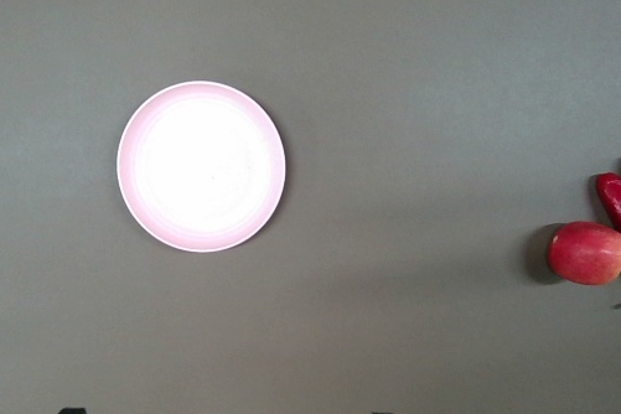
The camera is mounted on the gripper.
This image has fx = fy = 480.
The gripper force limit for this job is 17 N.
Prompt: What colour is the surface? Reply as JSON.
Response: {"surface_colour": "grey"}

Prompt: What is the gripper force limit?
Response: The gripper force limit is 17 N.

Prompt: Distance of the pink plate seen at column 201, row 166 from the lens?
Response: ~57.9cm

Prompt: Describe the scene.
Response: A round pink plate with a bright white centre sits on a plain grey surface, left of centre. At the right edge there is a red, apple-like fruit with another red object partly in view just above it.

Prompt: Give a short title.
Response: Pink plate and red items

